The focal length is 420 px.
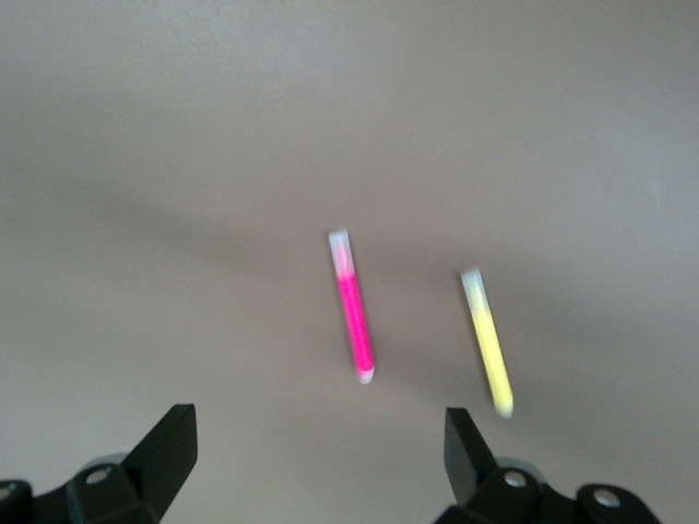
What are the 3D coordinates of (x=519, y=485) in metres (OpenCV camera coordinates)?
(0.040, 0.053, 0.101)

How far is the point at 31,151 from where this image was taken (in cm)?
34.0

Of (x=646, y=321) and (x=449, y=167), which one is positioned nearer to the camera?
(x=449, y=167)

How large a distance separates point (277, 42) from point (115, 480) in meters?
0.29

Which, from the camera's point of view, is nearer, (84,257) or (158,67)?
(158,67)

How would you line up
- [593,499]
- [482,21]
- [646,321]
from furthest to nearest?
1. [646,321]
2. [482,21]
3. [593,499]

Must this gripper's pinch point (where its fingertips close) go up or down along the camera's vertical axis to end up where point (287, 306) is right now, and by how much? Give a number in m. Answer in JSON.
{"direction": "up", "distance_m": 0.023}

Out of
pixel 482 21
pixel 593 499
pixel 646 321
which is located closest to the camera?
pixel 593 499

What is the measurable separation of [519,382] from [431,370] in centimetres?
7.7

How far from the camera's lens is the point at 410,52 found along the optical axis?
30.1 centimetres

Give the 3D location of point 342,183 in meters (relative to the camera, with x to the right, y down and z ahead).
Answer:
(-0.008, -0.062, 0.330)

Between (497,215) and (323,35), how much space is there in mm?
186

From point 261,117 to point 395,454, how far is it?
0.32 metres

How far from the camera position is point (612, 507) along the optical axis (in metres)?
0.09

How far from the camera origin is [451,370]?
368 millimetres

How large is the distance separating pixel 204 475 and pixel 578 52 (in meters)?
0.49

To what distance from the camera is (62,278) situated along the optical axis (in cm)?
37.0

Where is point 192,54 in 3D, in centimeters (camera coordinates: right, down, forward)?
(-11.8, -15.6, 31.1)

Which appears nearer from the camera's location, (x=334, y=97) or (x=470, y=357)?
(x=334, y=97)

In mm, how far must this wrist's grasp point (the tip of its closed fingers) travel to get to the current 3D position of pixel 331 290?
195

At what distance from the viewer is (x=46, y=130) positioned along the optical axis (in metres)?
0.34

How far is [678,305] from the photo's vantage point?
13.31 inches

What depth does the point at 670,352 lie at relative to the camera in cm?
35.0

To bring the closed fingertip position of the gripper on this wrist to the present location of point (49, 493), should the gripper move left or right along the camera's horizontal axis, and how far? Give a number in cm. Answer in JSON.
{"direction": "left", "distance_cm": 6.7}

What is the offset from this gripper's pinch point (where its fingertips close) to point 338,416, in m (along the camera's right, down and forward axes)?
(-0.002, 0.081, 0.225)

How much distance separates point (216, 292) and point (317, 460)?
0.19 metres

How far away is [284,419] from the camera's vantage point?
1.293ft
